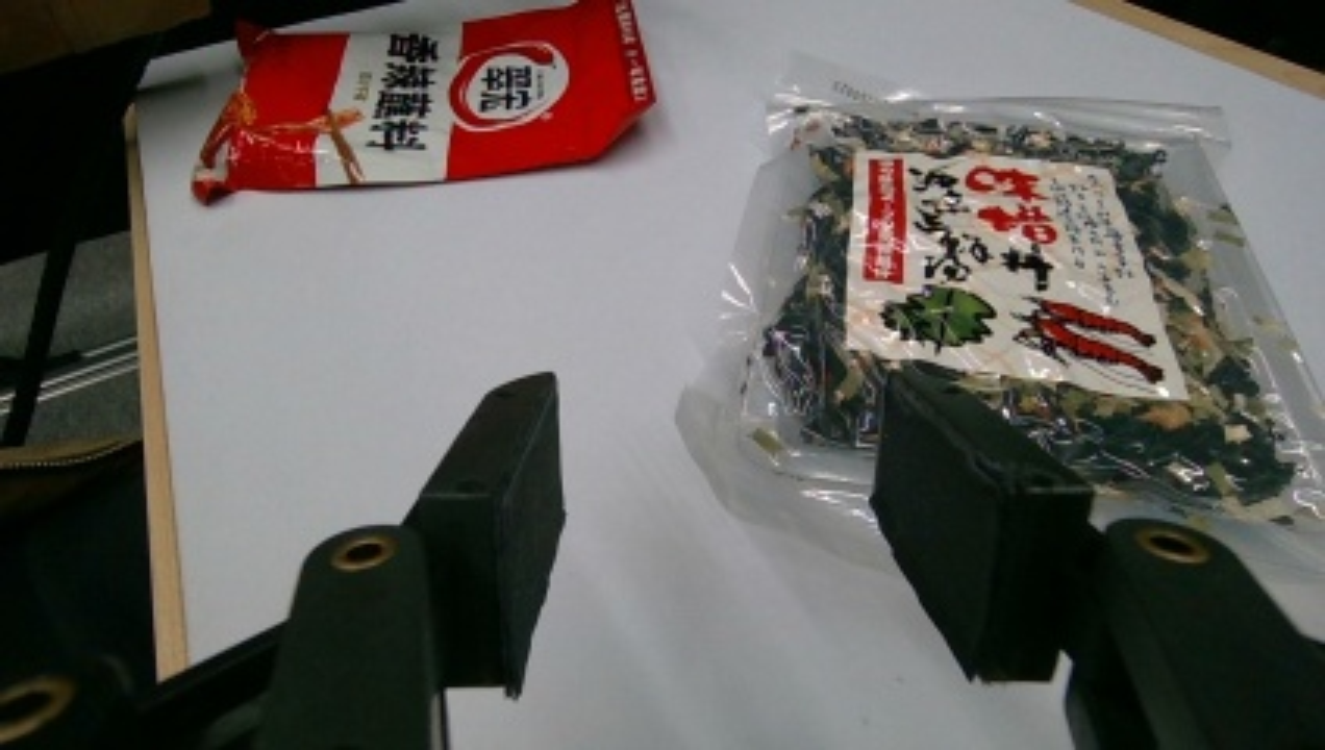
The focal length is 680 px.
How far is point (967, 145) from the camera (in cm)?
28.3
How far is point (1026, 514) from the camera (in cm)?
6.9
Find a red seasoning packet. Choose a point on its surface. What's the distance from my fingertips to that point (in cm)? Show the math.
Where the fingertips would meet: at (715, 415), depth ~ 11.2 cm
Red seasoning packet: at (507, 95), depth ~ 34.9 cm
Ahead = object depth - fingertip depth = 34.9 - 11.2 = 23.7 cm
Right of the fingertips ~ -8.8 cm
Down from the fingertips ~ -15.1 cm
Distance = sqrt(ahead**2 + right**2 + down**2) = sqrt(23.7**2 + (-8.8)**2 + (-15.1)**2) = 29.4 cm
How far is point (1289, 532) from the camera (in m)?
0.173
